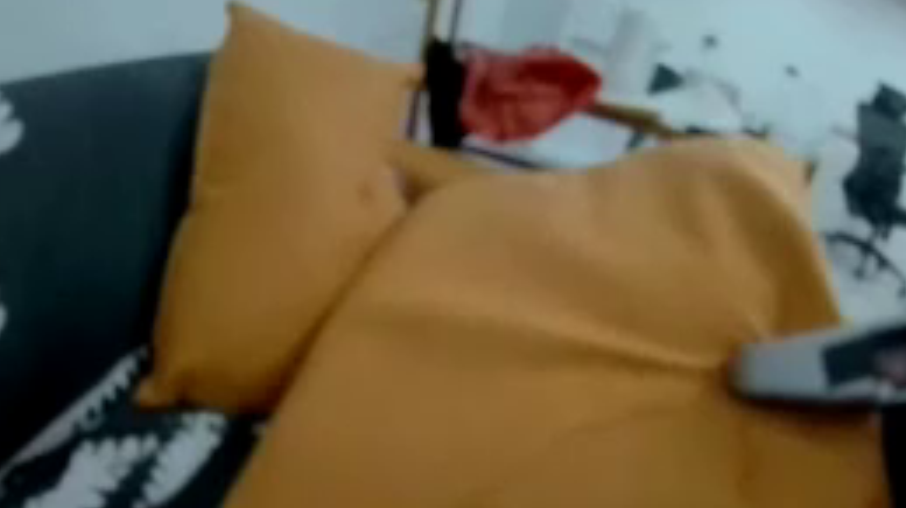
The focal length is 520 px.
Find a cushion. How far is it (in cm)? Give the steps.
Pixel: (295, 187)
Edge pixels: (248, 408), (326, 42)
Apparent span = √((326 − 248)² + (408 − 42)²) = 374 px
Physical span ≈ 32.8 cm
Distance = focal length × physical span / apparent span = 520 × 32.8 / 374 = 45.6 cm
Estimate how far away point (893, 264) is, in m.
2.443
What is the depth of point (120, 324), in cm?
42.2
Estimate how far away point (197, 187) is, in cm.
41.6
